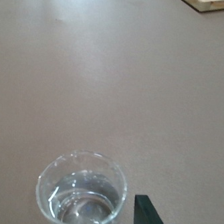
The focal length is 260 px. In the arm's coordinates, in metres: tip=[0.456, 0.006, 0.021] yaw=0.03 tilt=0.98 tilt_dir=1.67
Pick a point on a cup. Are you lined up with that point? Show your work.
Cup: pixel (81, 206)
Spot straight below the gripper: (60, 199)
Gap right in the image ≈ 0.013 m
Gap up in the image ≈ -0.002 m
Image right, in the arm's axes = (cos(yaw), sin(yaw)) = (cos(0.03), sin(0.03)) = (1.000, 0.030)
Image up, in the arm's axes = (-sin(yaw), cos(yaw)) = (-0.030, 1.000)
Move = gap right × image right + gap up × image up = 0.013 × (1.000, 0.030) + (-0.002) × (-0.030, 1.000) = (0.013, -0.002) m
Goal = tip + move = (0.456, 0.006) + (0.013, -0.002) = (0.469, 0.004) m
Length of the move = √(0.013² + (-0.002)²) = 0.013 m
Lined up (within 0.02 m)? 0.013 < 0.02, so yes
